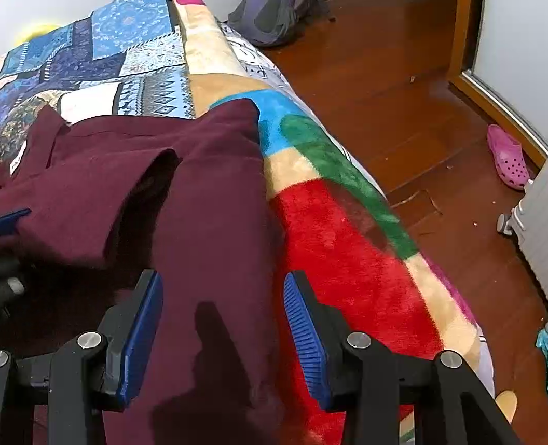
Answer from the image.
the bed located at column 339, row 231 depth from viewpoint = 8 in
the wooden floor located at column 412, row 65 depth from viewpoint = 44 in
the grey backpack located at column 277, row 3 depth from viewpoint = 46 in
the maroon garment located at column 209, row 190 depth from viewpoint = 7 in
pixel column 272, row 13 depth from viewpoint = 47 in
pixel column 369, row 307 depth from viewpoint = 7 in
